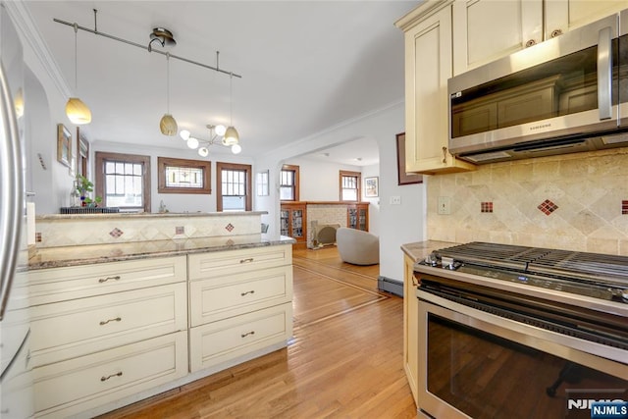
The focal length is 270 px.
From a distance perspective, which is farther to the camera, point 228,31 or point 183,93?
point 183,93

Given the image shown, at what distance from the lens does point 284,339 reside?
216 centimetres

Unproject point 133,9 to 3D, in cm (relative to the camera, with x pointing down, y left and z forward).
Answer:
(-139, 125, 185)

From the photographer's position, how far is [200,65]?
2.54 metres

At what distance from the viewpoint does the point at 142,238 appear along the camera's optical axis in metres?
2.03

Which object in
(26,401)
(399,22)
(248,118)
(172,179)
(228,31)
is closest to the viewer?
(26,401)

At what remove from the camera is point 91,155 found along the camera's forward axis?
5.39 metres

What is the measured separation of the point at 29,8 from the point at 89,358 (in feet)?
7.59

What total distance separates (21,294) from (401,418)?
1.81 meters

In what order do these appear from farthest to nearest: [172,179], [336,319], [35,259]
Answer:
1. [172,179]
2. [336,319]
3. [35,259]

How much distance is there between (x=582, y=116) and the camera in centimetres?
105

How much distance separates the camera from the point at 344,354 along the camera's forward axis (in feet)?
6.91

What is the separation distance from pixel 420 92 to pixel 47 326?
246 centimetres

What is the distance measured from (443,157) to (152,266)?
186 cm

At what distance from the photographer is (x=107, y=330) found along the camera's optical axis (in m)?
1.49

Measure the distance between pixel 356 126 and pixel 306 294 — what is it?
2.64 metres

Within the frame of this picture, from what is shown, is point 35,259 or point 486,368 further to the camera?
point 35,259

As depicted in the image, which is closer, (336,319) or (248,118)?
(336,319)

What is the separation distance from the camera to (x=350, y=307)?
3.05 m

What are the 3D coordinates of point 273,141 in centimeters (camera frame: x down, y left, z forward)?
(-145, 87, 573)

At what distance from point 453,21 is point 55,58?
3303mm

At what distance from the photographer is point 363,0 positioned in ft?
5.85

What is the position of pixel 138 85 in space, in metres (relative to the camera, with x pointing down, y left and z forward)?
(-1.39, 1.97, 3.01)
